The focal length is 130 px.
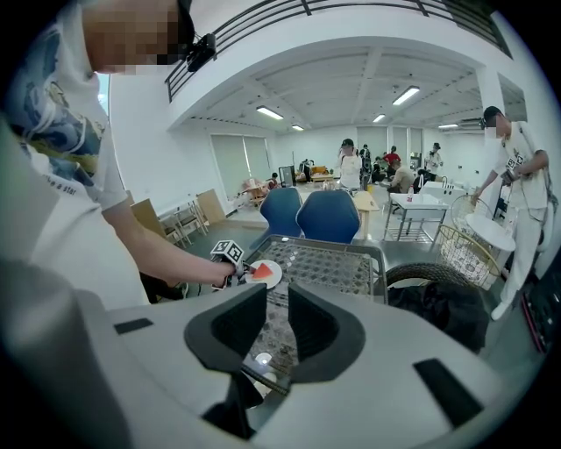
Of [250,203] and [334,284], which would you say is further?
[250,203]

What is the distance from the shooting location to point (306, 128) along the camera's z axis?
5631 millimetres

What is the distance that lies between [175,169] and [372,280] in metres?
3.779

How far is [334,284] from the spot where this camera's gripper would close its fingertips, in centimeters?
44.9

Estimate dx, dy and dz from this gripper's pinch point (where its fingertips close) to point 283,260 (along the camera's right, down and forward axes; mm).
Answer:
(27, 142, 531)

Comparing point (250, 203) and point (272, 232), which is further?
point (250, 203)

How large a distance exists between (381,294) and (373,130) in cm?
726.2

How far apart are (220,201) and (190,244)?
1864mm

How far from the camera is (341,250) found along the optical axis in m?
0.611

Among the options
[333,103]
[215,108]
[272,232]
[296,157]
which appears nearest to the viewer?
[272,232]

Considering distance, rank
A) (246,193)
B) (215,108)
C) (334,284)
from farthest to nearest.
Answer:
1. (246,193)
2. (215,108)
3. (334,284)

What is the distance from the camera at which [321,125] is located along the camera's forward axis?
541.9 centimetres

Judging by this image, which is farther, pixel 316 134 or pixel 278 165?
pixel 278 165

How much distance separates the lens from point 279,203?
49.08 inches

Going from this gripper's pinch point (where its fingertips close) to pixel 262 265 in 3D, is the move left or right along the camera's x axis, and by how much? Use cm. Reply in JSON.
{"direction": "left", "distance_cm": 6.3}

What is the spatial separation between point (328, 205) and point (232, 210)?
3.891m

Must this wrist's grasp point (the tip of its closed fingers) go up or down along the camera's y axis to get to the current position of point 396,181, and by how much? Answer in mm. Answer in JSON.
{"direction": "up", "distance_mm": 908}

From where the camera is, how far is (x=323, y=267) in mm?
540

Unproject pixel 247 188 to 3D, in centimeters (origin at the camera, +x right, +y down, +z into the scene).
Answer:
(-118.2, -120.6, 476.4)

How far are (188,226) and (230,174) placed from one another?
232.6 cm

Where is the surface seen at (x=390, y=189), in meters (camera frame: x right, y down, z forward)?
(2.508, -0.694, 2.438)

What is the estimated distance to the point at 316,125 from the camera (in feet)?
17.832

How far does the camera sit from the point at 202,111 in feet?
7.838

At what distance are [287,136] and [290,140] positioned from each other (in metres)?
0.277

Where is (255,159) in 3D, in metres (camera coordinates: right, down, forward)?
(-1.038, -2.663, 5.394)

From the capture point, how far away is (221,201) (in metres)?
3.912

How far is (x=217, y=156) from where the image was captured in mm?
3682
